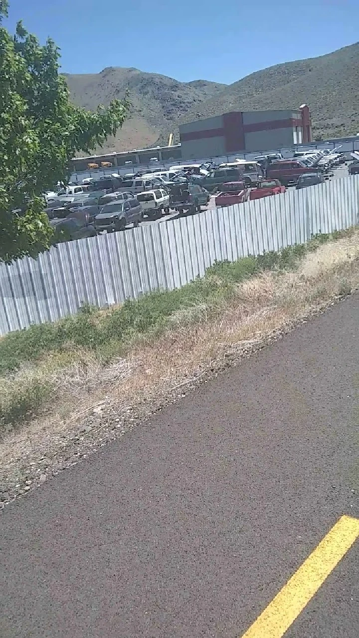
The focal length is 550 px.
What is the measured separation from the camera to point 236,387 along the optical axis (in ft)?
20.7

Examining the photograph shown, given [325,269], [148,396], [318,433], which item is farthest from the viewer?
[325,269]

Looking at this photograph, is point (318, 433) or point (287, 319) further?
point (287, 319)

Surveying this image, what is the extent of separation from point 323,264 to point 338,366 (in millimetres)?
7026

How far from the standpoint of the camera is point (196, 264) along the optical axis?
48.0ft

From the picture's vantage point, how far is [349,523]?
3707 millimetres

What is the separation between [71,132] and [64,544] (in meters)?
5.94

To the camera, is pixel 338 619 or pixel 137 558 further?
pixel 137 558

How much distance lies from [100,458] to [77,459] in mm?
225

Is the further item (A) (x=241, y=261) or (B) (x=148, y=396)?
(A) (x=241, y=261)

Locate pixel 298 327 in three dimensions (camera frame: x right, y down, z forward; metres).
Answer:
(1.84, 0.13, 8.44)

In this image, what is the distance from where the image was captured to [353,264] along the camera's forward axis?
12.7 metres

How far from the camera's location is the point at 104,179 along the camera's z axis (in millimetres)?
54625

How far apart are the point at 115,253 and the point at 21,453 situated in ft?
26.6

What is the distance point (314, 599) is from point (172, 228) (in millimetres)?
11428

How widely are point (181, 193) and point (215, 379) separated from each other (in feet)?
94.4

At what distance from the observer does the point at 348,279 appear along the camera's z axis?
1105 cm

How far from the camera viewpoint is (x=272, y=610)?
10.1 feet

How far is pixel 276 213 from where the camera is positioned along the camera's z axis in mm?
16953

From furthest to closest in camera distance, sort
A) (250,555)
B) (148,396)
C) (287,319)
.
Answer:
(287,319) > (148,396) > (250,555)

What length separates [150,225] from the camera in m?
13.5

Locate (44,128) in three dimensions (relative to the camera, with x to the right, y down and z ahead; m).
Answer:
(-1.82, -2.57, 7.38)

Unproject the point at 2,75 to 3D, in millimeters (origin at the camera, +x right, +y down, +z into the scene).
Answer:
(-2015, -2770, 6215)
